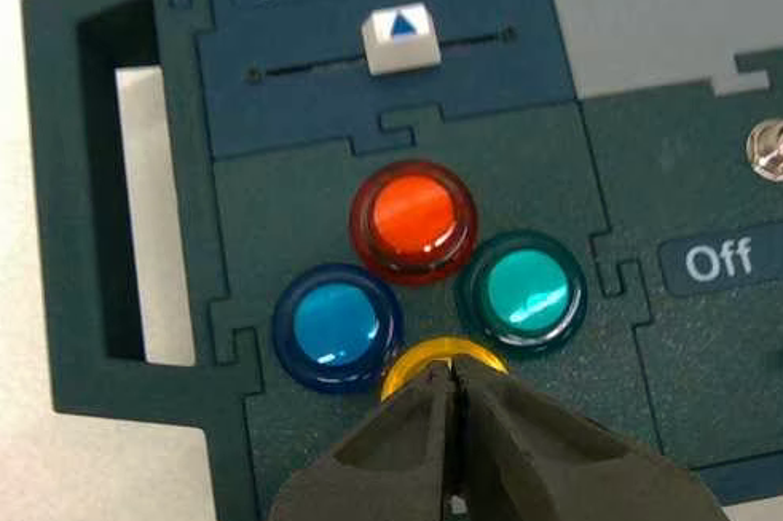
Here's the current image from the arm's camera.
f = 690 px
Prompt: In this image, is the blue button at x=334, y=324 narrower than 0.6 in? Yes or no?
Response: no

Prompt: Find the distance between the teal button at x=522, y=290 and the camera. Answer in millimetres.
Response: approx. 167 mm

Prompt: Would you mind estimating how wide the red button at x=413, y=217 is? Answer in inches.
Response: approx. 1.3 in

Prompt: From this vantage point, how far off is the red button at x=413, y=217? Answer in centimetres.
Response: approx. 17.1 cm

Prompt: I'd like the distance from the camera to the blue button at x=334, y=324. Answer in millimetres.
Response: approx. 166 mm

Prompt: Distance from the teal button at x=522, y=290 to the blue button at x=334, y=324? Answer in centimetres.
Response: approx. 4.6 cm

